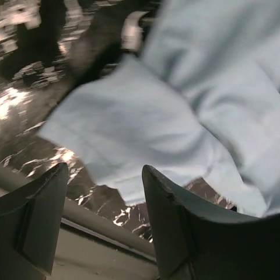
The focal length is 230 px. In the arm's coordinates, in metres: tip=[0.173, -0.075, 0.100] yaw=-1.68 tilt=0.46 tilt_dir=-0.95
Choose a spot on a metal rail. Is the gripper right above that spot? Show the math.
Metal rail: pixel (96, 224)
Spot straight below the gripper: (73, 114)
Gap right in the picture ≈ 0.022 m
Gap up in the picture ≈ -0.180 m
Picture right, in the arm's axes = (cos(yaw), sin(yaw)) = (cos(-1.68), sin(-1.68)) = (-0.109, -0.994)
Picture up, in the arm's axes = (-sin(yaw), cos(yaw)) = (0.994, -0.109)
Move = gap right × picture right + gap up × picture up = 0.022 × (-0.109, -0.994) + (-0.180) × (0.994, -0.109) = (-0.181, -0.002) m
Target = tip + move = (0.173, -0.075) + (-0.181, -0.002) = (-0.008, -0.077) m
Distance to move = √((-0.181)² + (-0.002)²) = 0.181 m
Lined up (within 0.02 m)? 0.181 ≥ 0.02, so no
